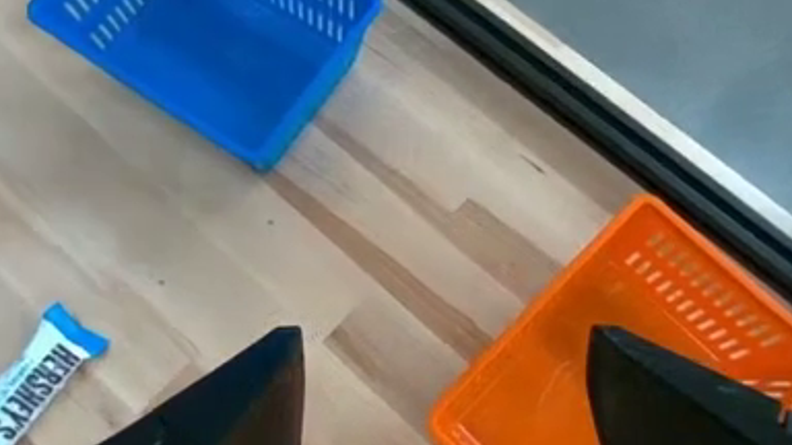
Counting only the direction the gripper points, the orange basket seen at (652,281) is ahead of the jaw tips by 22.6 centimeters.
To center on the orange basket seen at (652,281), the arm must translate right.
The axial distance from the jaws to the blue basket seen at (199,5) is 33.5 centimeters.
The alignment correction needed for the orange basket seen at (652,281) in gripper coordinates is 12.5 centimeters right and 8.8 centimeters down.
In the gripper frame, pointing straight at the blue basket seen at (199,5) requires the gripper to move up.
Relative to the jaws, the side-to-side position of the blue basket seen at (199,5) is 13.0 centimeters left.
